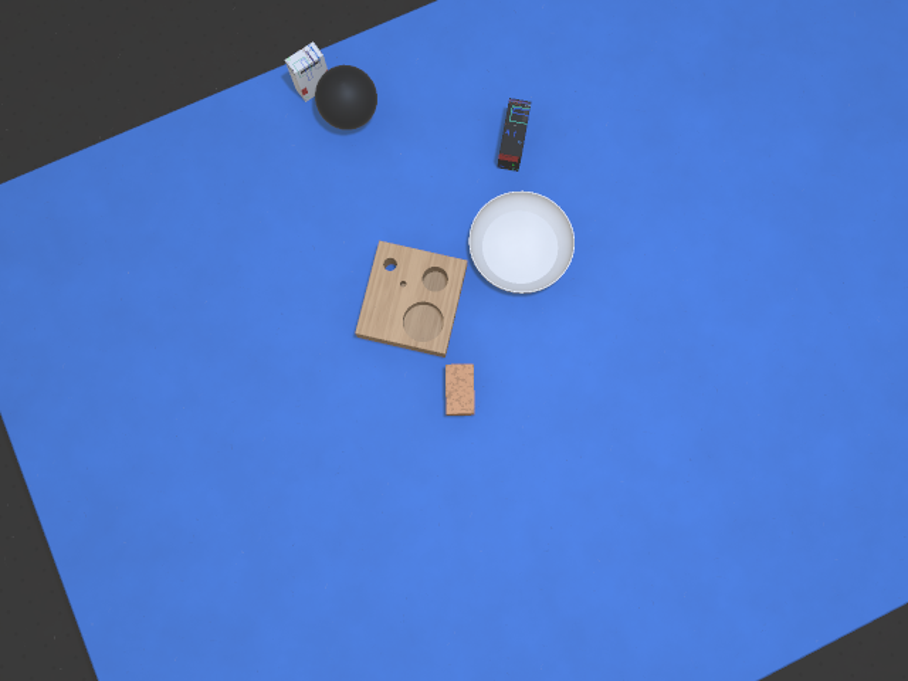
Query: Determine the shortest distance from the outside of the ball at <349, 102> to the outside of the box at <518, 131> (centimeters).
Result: ~13.9 centimeters
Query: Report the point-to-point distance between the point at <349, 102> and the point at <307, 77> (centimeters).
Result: ~6.4 centimeters
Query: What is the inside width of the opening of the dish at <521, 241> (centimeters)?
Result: ~10.9 centimeters
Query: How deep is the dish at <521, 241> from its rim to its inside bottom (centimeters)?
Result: ~2.0 centimeters
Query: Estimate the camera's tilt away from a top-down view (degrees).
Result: ~10°
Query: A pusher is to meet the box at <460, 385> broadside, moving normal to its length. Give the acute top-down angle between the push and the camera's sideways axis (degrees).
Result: ~3°
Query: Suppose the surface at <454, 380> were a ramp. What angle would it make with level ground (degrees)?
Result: ~0°
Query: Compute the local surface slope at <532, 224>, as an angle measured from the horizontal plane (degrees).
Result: ~0°
